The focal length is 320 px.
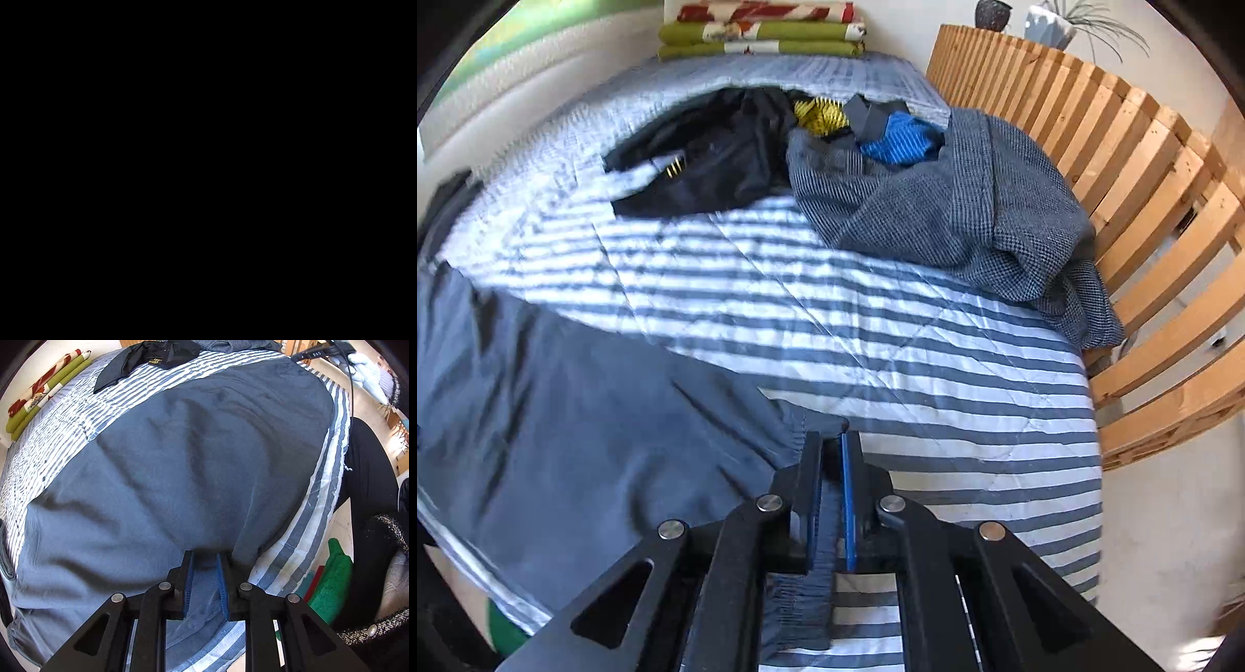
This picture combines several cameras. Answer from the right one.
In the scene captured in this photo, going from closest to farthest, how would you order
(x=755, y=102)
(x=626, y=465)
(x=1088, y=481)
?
(x=626, y=465) < (x=1088, y=481) < (x=755, y=102)

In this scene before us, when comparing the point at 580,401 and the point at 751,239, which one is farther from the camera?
the point at 751,239

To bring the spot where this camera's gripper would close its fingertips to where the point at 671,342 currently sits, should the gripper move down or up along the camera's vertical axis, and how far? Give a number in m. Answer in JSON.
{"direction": "up", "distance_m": 0.048}

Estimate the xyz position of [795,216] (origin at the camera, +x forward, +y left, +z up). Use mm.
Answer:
(280, 33, 134)

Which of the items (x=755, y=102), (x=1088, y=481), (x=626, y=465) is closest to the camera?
(x=626, y=465)

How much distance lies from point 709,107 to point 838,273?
0.974ft

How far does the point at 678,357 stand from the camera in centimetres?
19.5

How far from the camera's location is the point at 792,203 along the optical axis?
0.288 meters

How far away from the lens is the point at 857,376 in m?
0.214

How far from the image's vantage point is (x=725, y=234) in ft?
0.857

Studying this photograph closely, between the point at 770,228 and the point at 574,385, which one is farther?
the point at 770,228

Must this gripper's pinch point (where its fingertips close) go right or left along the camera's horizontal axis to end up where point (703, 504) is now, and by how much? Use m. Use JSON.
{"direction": "left", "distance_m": 0.069}

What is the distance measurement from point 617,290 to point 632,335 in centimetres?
5.2

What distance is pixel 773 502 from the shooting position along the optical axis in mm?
72

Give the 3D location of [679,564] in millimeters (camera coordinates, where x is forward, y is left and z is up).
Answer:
(50, 31, -42)

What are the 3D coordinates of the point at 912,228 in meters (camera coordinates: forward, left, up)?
(0.239, -0.066, 0.106)

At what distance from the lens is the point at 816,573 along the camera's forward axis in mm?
143

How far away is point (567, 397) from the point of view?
0.536ft

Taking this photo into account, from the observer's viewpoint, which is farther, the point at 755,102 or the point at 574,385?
the point at 755,102

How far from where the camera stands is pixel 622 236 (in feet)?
0.818

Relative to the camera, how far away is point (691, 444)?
0.163 metres

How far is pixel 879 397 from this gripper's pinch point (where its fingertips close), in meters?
0.087

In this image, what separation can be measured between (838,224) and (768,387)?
0.151 m

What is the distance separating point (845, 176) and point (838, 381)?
185 millimetres

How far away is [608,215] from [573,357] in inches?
7.28

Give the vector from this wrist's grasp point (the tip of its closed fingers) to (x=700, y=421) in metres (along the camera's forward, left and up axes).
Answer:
(0.040, 0.075, 0.001)

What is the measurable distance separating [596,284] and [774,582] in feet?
0.879
